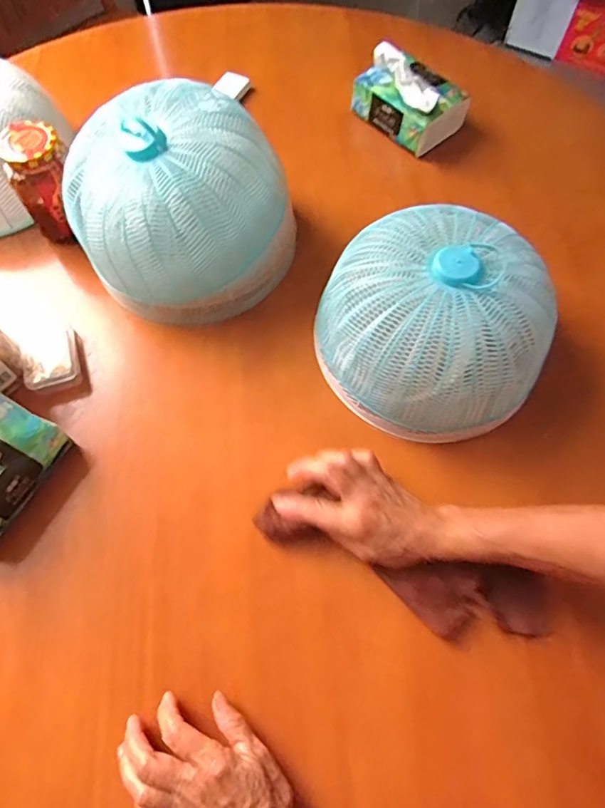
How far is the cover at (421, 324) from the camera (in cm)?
51.8
